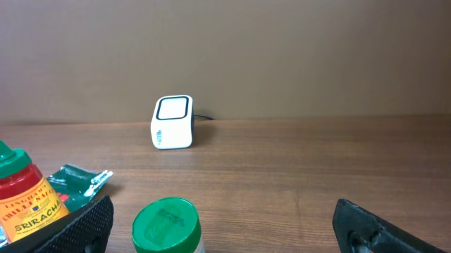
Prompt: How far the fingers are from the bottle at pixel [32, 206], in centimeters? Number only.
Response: 23.7

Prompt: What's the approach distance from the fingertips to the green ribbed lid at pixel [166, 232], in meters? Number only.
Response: 0.078

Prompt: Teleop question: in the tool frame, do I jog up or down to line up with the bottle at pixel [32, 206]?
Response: down

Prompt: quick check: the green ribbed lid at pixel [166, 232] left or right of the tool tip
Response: left

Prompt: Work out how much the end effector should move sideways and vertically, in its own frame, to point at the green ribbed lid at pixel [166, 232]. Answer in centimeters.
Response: 5.3 left, 10.6 down

